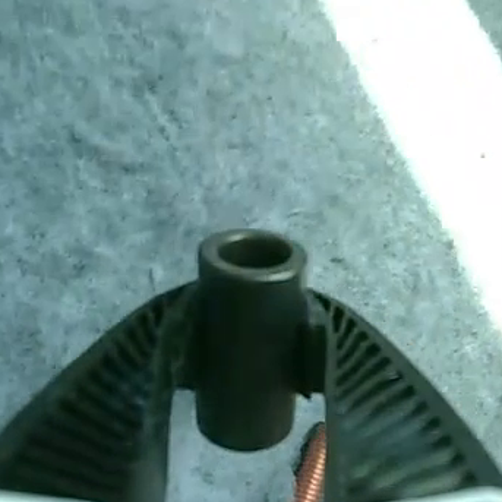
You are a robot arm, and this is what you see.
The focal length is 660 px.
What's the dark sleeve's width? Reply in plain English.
Around 2.1 centimetres, I'd say.

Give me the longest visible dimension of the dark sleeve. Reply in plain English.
Roughly 4.1 centimetres at its longest.

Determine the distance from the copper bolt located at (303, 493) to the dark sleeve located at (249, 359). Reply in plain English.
Looks like 10.3 centimetres.

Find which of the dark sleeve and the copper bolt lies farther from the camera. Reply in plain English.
Probably the copper bolt.

